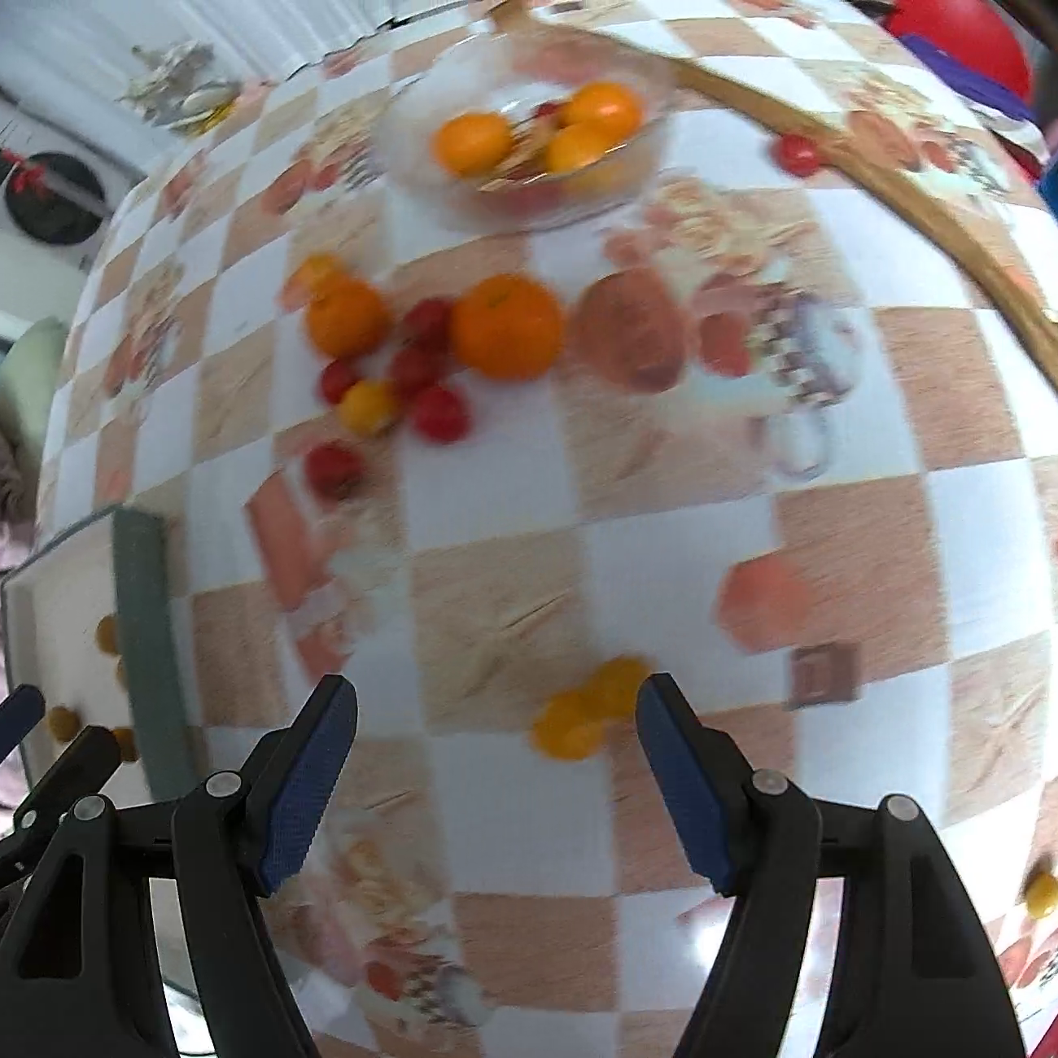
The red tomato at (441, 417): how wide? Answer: A gripper closing on the red tomato at (441, 417) needs an opening of about 0.8 inches.
